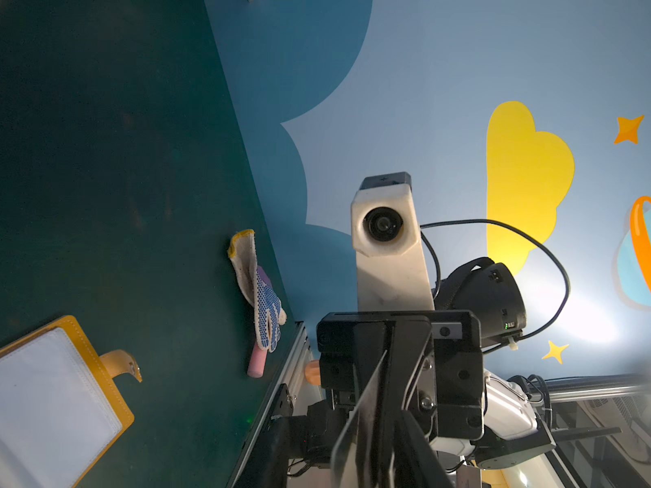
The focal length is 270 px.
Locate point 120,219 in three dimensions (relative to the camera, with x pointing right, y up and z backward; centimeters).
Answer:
(-20.2, 2.1, -28.5)

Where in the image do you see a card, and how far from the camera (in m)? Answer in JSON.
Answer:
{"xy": [363, 422], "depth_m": 0.097}

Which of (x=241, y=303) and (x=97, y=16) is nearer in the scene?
(x=97, y=16)

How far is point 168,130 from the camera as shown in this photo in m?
0.39

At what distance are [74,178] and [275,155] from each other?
0.43 metres

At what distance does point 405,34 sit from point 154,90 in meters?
0.47

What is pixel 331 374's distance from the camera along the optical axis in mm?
166

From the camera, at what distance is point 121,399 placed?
9.27 inches

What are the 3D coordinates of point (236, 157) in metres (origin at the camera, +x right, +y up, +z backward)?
(-0.171, 0.152, -0.555)

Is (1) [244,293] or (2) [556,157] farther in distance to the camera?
(2) [556,157]

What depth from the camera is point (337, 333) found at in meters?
0.17

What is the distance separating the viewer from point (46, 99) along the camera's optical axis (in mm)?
248

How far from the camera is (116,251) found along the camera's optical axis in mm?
274

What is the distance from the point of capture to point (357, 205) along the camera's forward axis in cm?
14.2

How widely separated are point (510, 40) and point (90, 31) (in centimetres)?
65.6

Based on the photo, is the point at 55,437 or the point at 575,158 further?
the point at 575,158

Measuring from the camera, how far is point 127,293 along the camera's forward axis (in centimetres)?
27.3

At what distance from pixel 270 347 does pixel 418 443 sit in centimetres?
44.9
